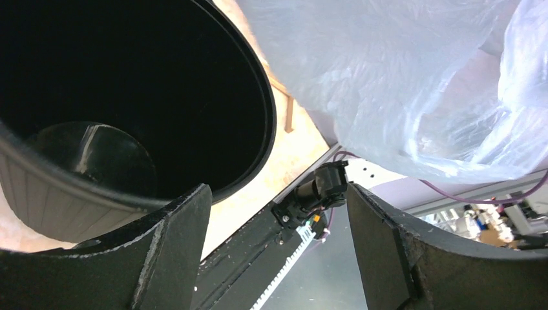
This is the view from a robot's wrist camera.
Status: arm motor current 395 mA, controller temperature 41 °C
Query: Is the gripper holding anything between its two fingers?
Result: No, the gap between the gripper's fingers is empty.
Query: Which one's nearer, point (300, 279) or point (218, 150)?
Result: Point (218, 150) is closer to the camera.
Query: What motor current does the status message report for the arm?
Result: The status message reports an arm motor current of 395 mA.
Query: Checking: how far is the trash bin located at (129, 97) from my camera right now in mm? A rough figure will do.
Result: It's about 403 mm away.
Query: Which one is deeper in the image, point (191, 198) or point (110, 25)?
Result: That's point (110, 25).
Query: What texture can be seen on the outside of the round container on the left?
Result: The outside of the container has fine ridges running along it.
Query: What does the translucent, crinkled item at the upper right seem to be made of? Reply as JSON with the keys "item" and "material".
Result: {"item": "translucent crinkled sheet or bag", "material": "thin plastic"}
